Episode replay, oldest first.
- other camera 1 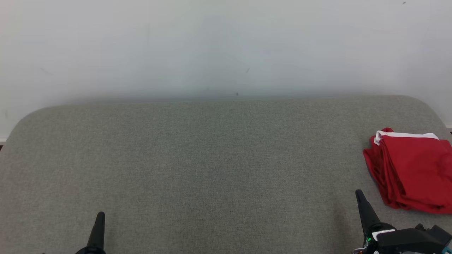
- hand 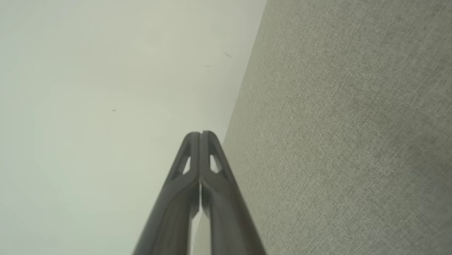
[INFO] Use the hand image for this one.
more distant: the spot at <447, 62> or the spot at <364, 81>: The spot at <364, 81>
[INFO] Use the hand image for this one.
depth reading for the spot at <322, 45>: 24.8 centimeters
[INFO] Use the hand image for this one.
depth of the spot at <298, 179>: 25.9 centimeters
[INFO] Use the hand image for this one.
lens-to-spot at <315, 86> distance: 25.0 centimeters
